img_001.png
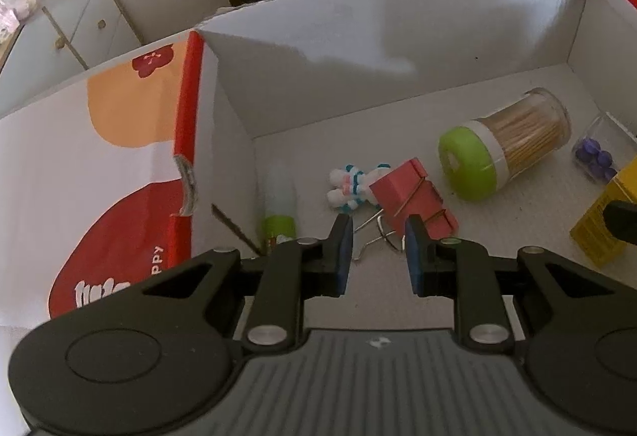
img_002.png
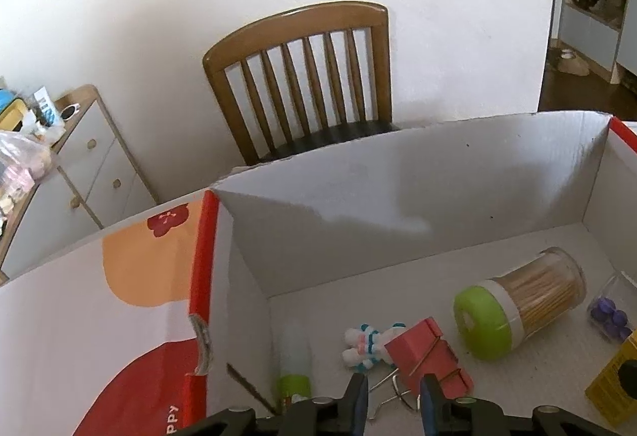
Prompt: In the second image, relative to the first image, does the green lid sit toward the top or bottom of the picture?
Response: bottom

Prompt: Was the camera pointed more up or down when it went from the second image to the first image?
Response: down

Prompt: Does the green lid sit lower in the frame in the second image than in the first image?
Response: yes

